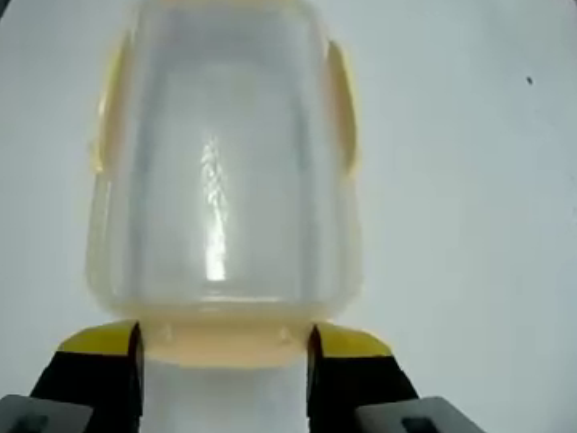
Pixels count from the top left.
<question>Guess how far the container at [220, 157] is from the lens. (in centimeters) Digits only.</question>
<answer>18.6</answer>
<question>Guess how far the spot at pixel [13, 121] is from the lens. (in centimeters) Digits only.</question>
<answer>18.0</answer>
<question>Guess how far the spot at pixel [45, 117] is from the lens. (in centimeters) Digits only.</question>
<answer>18.7</answer>
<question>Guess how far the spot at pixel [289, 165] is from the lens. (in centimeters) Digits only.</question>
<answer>19.2</answer>
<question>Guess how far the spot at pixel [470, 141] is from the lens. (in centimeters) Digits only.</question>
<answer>25.9</answer>
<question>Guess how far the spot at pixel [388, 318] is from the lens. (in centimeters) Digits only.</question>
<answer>20.4</answer>
